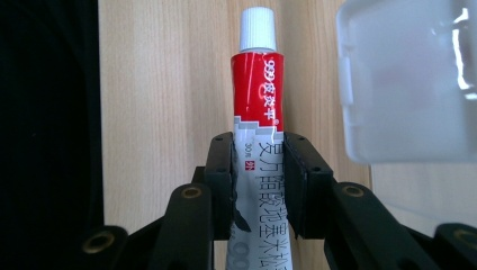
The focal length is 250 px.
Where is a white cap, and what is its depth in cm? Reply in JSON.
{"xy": [257, 23], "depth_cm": 9.5}
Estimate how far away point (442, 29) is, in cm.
8.6
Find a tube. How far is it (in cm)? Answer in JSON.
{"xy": [259, 250], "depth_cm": 9.1}
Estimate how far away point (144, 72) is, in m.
0.156
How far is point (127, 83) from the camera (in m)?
0.156
